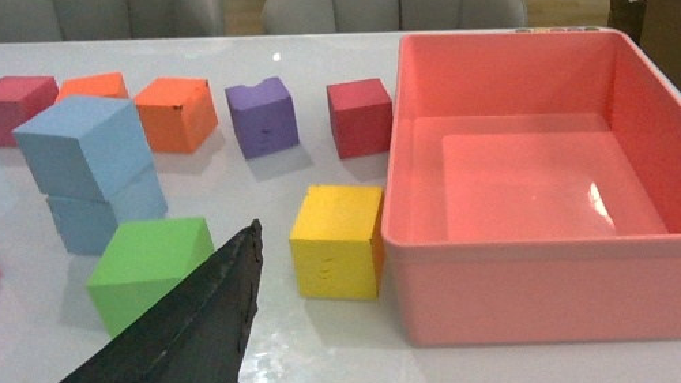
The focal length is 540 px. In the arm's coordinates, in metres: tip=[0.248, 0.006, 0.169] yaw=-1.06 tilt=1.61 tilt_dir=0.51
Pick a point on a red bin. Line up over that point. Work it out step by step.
Red bin: at (556, 269)
Spot straight below the gripper: below the image
Offset right in the image ≈ 0.069 m
Offset up in the image ≈ 0.169 m
Image right, in the arm's axes = (cos(yaw), sin(yaw)) = (cos(-1.06), sin(-1.06)) = (0.489, -0.872)
Image up, in the arm's axes = (-sin(yaw), cos(yaw)) = (0.872, 0.489)
Move = offset right · image right + offset up · image up = 0.069 · (0.489, -0.872) + 0.169 · (0.872, 0.489) = (0.181, 0.022) m
New position = tip + move = (0.248, 0.006) + (0.181, 0.022) = (0.429, 0.028) m
Distance to move = √(0.181² + 0.022²) = 0.182 m
Lined up to begin with (within 0.02 m)? 0.182 ≥ 0.02, so no
